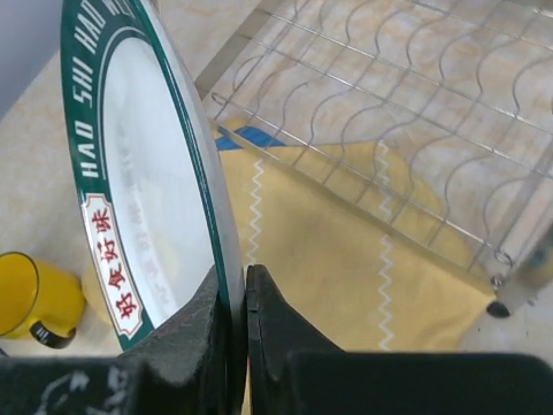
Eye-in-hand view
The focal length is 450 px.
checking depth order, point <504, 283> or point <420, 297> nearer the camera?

Closer: point <504, 283>

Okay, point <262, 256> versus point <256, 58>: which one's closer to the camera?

It's point <262, 256>.

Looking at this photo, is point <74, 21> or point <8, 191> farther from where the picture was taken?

Point <8, 191> is deeper.

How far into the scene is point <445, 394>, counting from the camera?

Point <445, 394> sits about 1.3in away.

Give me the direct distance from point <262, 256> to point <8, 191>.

My estimate is 15.6in.

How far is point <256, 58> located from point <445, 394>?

Straight line: 23.3in.

